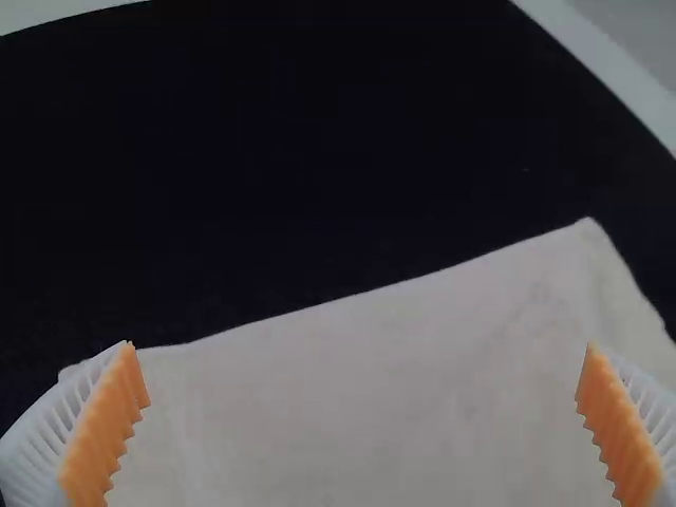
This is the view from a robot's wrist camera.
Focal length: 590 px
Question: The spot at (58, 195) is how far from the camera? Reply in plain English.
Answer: Around 371 millimeters.

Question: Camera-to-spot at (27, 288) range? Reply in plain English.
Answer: That's 320 millimeters.

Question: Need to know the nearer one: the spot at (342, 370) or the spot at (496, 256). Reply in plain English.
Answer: It looks like the spot at (342, 370) is nearer.

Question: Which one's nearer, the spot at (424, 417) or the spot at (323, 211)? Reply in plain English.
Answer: The closer one is the spot at (424, 417).

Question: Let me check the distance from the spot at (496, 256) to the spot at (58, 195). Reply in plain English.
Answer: 334 millimeters

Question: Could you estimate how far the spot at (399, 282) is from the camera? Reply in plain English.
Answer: I'd estimate 393 millimeters.

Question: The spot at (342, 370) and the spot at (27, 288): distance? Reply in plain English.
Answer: I get 215 millimeters.

